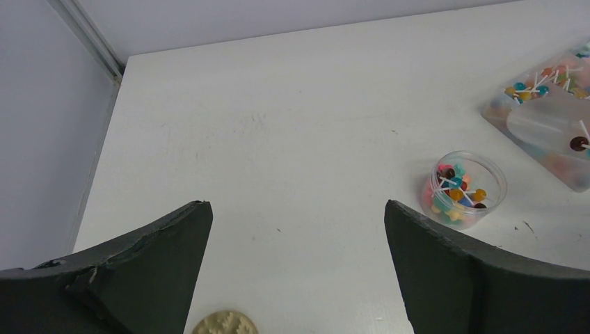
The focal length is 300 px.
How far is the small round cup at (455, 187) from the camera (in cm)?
35.4
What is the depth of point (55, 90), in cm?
50.2
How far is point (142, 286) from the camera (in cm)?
8.6
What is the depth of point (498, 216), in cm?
38.9
